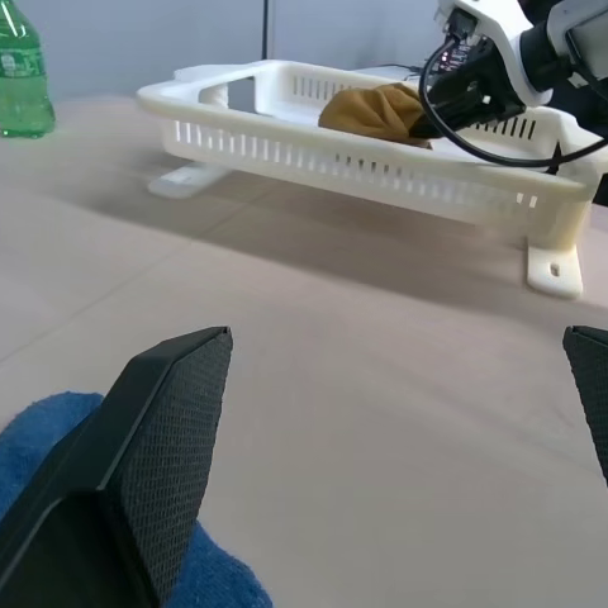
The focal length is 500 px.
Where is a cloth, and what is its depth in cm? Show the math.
Pixel: (383, 113)
Endpoints: (331, 100), (420, 117)
Size in the image = sqrt((420 - 331)^2 + (117 - 100)^2) = 91 px
True size ≈ 8.3 cm
Depth = focal length * true size / size in the image = 500 * 8.3 / 91 = 45.6 cm
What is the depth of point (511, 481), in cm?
23.4
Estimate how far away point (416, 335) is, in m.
0.332
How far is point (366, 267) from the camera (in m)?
0.404
